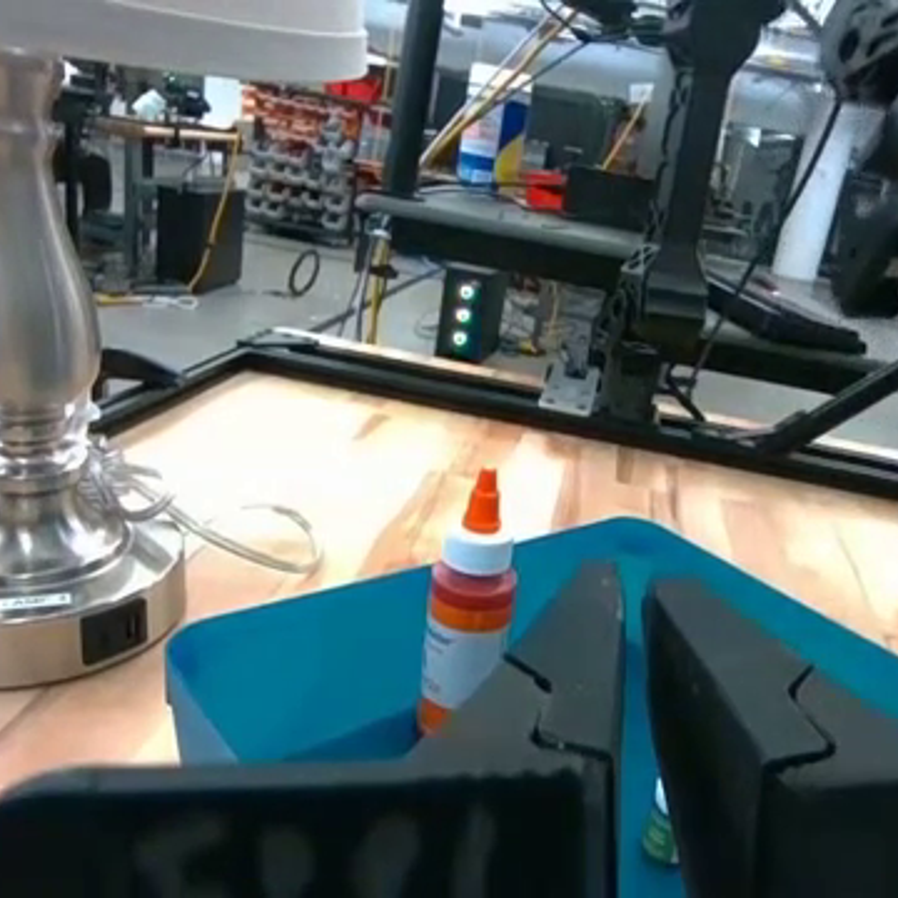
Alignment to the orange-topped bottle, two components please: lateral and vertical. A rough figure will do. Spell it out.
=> left five centimetres, then down eleven centimetres
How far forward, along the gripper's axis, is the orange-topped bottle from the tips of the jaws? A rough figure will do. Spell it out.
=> nineteen centimetres
